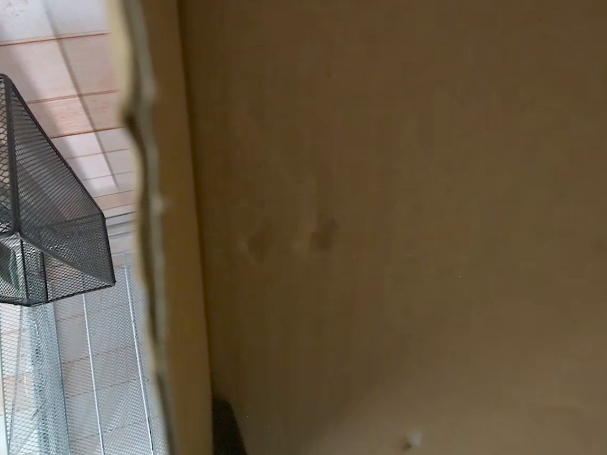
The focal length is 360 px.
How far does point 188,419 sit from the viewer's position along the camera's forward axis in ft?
0.22

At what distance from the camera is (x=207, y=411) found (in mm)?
83

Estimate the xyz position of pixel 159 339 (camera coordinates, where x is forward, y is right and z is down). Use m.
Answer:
(0.060, -0.026, 0.019)

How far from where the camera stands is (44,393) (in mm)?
501

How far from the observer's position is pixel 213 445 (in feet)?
0.24

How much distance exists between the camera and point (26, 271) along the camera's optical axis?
0.43m

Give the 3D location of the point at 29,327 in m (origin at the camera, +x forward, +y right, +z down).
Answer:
(0.497, -0.449, 0.159)

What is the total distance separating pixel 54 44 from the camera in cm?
25.0

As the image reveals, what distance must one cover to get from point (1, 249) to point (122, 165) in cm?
19.0

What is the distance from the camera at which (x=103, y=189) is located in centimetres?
50.7

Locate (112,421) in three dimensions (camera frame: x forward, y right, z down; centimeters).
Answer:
(55.5, -32.7, 31.5)

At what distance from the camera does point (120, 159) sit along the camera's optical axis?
449 mm

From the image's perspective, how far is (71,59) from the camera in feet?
0.89
